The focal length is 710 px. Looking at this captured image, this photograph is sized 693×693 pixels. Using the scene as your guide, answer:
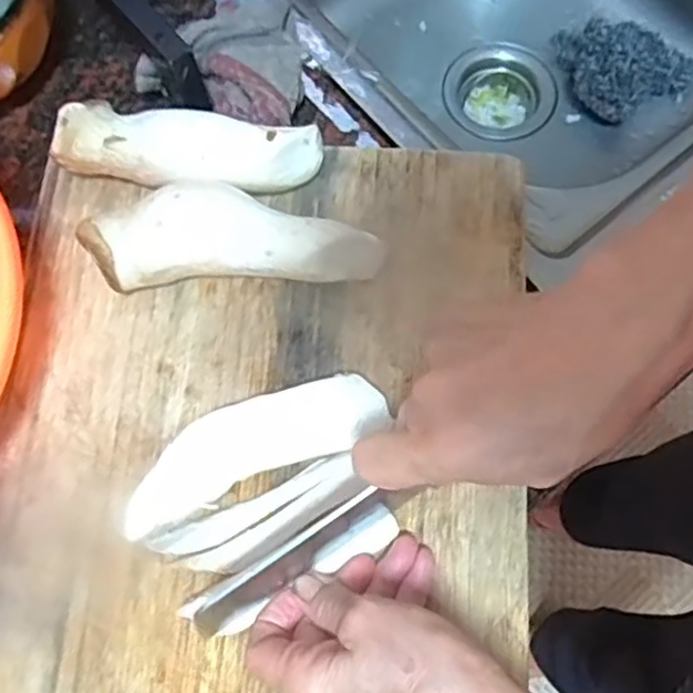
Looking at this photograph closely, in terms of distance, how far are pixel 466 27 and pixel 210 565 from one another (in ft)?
2.226

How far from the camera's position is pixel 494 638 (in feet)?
1.132

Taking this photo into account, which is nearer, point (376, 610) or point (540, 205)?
point (376, 610)

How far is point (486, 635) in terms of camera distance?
1.134ft

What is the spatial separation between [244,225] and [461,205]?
130 millimetres

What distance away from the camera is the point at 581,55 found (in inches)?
26.59

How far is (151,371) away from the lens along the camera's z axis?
39.2 cm

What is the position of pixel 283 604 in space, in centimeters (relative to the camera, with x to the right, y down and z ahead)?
(-3.0, 12.4, 33.9)

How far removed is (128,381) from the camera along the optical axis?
1.282 ft

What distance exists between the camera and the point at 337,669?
28.6 centimetres

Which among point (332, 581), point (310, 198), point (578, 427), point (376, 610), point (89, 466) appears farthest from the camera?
point (310, 198)

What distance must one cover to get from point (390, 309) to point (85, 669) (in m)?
0.242

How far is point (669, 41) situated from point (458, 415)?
0.600m

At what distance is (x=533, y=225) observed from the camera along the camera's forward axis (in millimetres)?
449

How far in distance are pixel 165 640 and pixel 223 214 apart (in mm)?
218

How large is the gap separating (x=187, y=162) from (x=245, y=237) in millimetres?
58

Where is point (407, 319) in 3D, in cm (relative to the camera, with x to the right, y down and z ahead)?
(3.4, -1.5, 39.5)

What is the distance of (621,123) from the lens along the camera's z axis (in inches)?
26.65

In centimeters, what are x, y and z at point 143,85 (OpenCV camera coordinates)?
(-12.6, -16.2, 43.8)

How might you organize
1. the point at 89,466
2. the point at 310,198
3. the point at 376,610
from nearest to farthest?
the point at 376,610, the point at 89,466, the point at 310,198

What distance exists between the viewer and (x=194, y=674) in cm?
34.8

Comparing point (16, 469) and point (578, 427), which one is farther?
point (16, 469)

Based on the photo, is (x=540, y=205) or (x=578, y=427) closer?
(x=578, y=427)
